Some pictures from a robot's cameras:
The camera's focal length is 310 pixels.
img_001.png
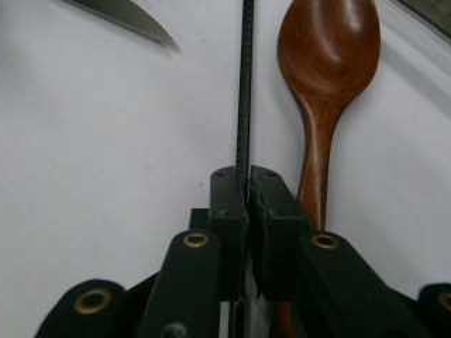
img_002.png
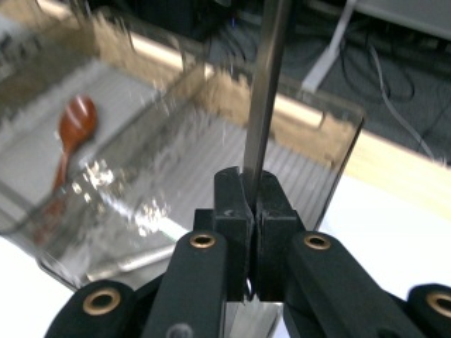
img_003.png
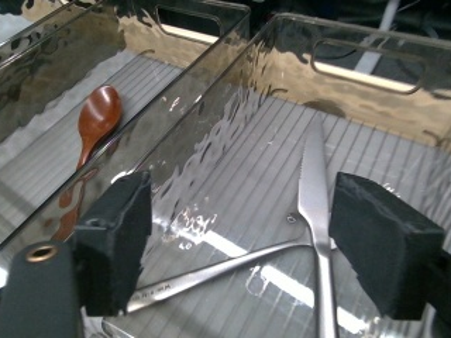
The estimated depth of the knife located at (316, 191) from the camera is 23.5 cm.
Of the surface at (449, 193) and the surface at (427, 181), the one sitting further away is the surface at (427, 181).
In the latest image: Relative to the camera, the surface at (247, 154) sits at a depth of 26.2 cm.
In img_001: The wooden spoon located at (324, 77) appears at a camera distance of 12.0 cm.
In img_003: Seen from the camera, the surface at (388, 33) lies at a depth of 21.9 cm.
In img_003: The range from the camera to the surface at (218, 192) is 24.2 cm.
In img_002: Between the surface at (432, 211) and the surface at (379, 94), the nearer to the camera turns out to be the surface at (432, 211).
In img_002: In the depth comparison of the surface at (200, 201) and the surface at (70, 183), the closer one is the surface at (70, 183).
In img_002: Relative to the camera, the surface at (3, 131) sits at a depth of 32.7 cm.
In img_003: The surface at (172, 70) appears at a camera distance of 34.1 cm.
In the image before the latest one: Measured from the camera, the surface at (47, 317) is 24.2 cm away.
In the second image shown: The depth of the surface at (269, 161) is 34.7 cm.
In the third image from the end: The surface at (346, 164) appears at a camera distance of 11.9 cm.
